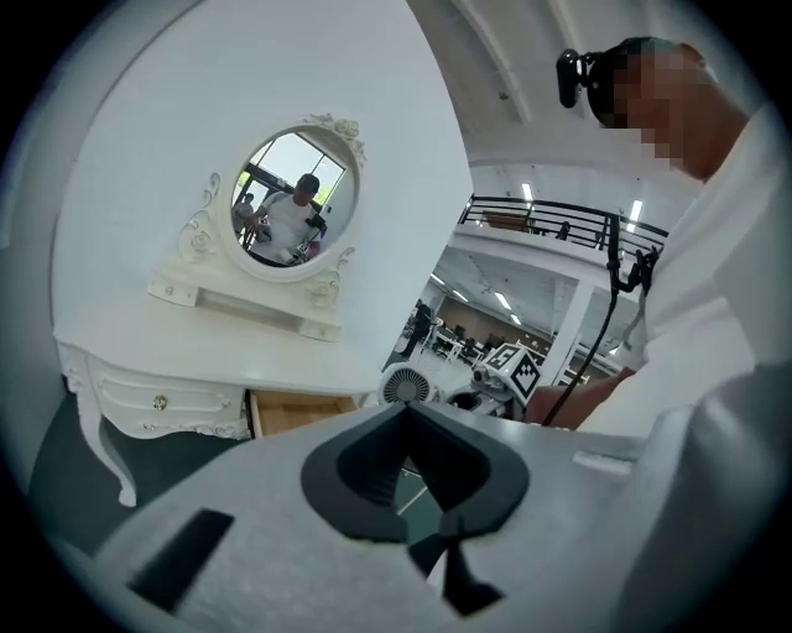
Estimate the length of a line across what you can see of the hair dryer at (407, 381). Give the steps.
Real size: about 6.5 cm
Endpoints: (380, 383), (430, 380)
Size in pixels = sqrt((430 - 380)^2 + (383 - 380)^2) = 50 px
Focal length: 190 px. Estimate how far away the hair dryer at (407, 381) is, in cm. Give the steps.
Distance from the camera = focal length * real size / size in pixels = 190 * 6.5 / 50 = 24.7 cm
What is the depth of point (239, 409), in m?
0.37
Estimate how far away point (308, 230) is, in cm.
70.6
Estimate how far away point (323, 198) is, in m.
0.69
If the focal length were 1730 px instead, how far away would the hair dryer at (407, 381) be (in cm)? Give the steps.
Distance from the camera = focal length * real size / size in pixels = 1730 * 6.5 / 50 = 224.9 cm
